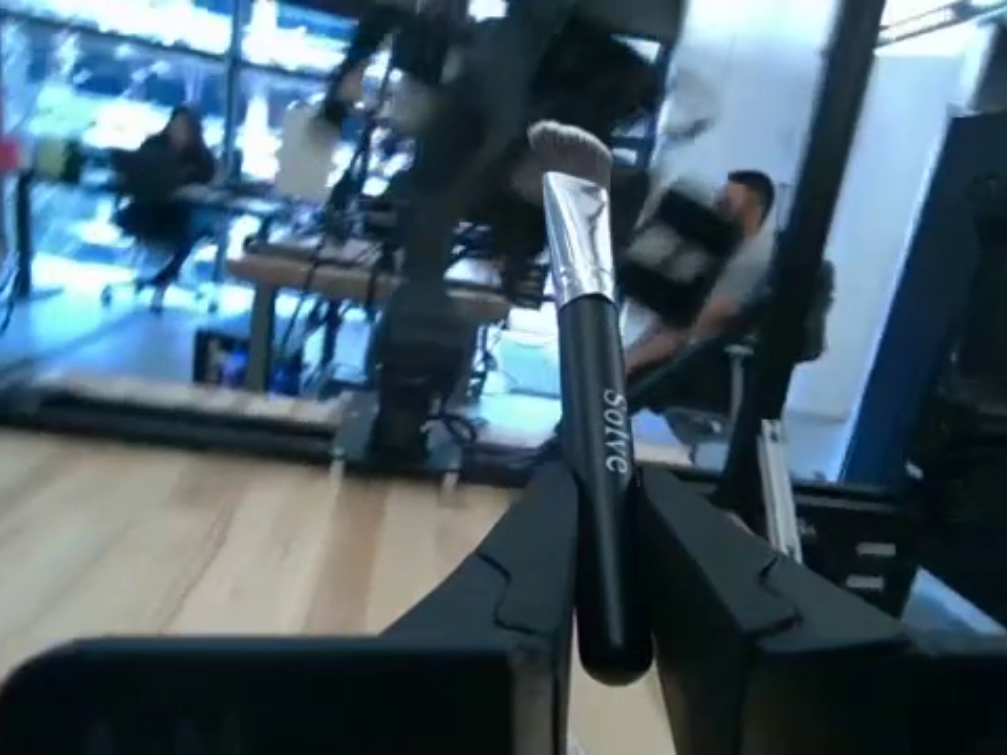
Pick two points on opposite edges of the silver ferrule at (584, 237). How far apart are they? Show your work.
True size ≈ 1.2 cm
Endpoints: (548, 240), (609, 236)
Apparent size = √((609 - 548)² + (240 - 236)²) = 61 px
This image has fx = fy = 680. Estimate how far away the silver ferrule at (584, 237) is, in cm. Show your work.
Depth = focal length × true size / apparent size = 680 × 1.2 / 61 = 13.4 cm
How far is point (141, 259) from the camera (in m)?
3.525
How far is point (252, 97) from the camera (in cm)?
351.7
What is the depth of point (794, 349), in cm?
68.6
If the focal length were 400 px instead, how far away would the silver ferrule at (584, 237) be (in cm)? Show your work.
Depth = focal length × true size / apparent size = 400 × 1.2 / 61 = 7.9 cm
